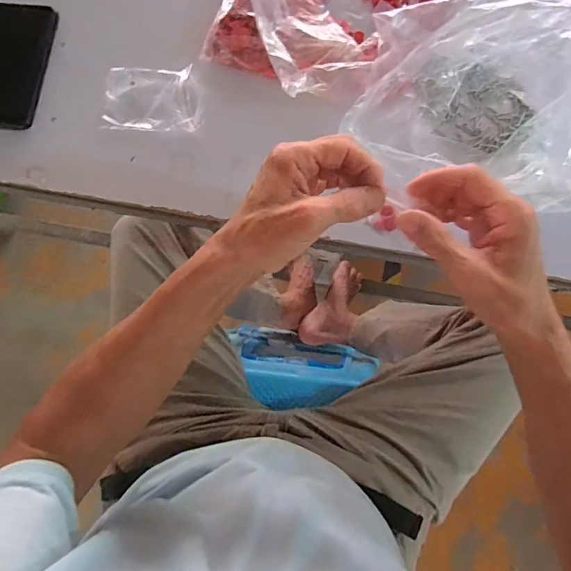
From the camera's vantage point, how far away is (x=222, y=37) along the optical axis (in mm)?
455

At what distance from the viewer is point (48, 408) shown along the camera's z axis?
35.1cm

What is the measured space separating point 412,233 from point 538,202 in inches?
9.11

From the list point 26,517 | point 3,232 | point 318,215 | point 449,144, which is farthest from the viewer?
point 3,232

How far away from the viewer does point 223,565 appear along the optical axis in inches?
12.49

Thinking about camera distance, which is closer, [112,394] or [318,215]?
[318,215]

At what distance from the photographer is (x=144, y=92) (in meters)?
0.482

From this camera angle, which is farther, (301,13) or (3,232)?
(3,232)

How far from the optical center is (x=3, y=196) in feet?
3.989

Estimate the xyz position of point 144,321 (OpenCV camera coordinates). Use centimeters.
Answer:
(-10.1, 2.2, 32.3)

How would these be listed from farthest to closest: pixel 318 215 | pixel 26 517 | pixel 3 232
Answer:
1. pixel 3 232
2. pixel 26 517
3. pixel 318 215

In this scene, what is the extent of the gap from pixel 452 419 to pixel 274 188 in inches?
16.78

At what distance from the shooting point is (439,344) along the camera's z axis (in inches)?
25.27

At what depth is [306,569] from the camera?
12.60 inches

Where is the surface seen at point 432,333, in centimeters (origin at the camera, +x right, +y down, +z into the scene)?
(25.2, 7.4, 71.3)

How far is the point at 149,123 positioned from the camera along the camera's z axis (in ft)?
1.549

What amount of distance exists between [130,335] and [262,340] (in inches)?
26.50

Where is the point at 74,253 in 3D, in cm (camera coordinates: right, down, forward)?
(-62.0, -10.9, 130.4)

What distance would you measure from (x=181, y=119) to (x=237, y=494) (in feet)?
1.239

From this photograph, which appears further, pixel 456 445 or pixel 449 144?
pixel 456 445

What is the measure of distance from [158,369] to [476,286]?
245mm

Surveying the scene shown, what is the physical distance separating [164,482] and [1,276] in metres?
1.198

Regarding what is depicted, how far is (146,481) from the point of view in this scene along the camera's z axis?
448 mm
